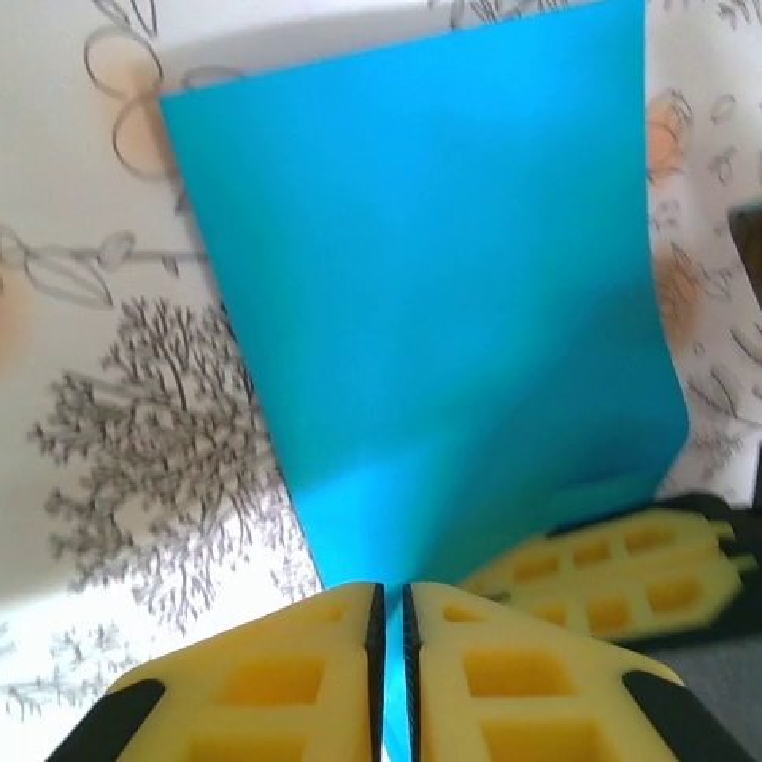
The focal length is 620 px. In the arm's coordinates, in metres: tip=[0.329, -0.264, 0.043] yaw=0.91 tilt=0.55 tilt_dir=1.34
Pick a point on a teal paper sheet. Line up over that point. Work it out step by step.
Teal paper sheet: at (421, 210)
Going straight down, the gripper lands at: (323, 535)
Offset right in the picture ≈ 0.020 m
Offset up in the picture ≈ 0.059 m
Picture right, in the arm's axes = (cos(yaw), sin(yaw)) = (cos(0.91), sin(0.91)) = (0.614, 0.790)
Picture up, in the arm's axes = (-sin(yaw), cos(yaw)) = (-0.790, 0.614)
Move = offset right × picture right + offset up × picture up = 0.020 × (0.614, 0.790) + 0.059 × (-0.790, 0.614) = (-0.034, 0.052) m
Goal = tip + move = (0.329, -0.264) + (-0.034, 0.052) = (0.295, -0.212) m
Distance to move = √((-0.034)² + 0.052²) = 0.062 m
Lined up to begin with (within 0.02 m)? 0.062 ≥ 0.02, so no
